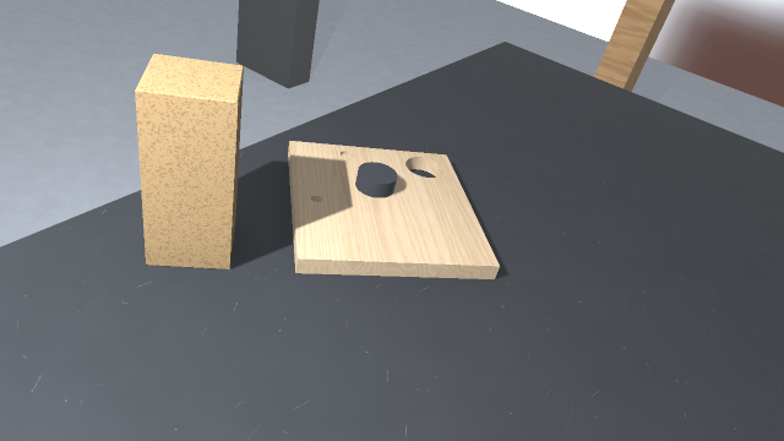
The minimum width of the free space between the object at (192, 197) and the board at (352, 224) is 5.6 cm.
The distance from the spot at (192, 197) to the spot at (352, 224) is 16.5 cm.
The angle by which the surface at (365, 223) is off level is 0°.
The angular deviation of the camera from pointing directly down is 55°.
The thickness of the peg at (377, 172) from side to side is 4.4 cm.
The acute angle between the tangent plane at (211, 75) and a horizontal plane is 0°.
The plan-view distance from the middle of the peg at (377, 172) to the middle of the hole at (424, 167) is 8.7 cm.
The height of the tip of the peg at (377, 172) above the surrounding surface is 1.9 cm.
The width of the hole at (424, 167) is 4.7 cm.
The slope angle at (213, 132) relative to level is 90°.
